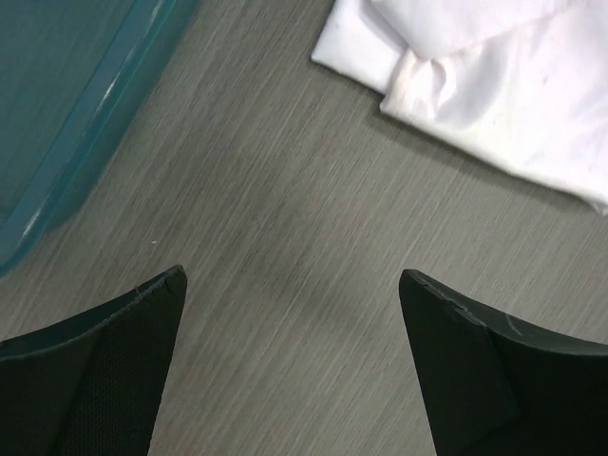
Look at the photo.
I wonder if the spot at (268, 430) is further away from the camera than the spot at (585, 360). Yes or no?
yes
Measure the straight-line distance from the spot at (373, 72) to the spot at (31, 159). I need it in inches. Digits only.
9.5
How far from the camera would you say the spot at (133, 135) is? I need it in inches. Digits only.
10.1
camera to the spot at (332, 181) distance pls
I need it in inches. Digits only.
10.2
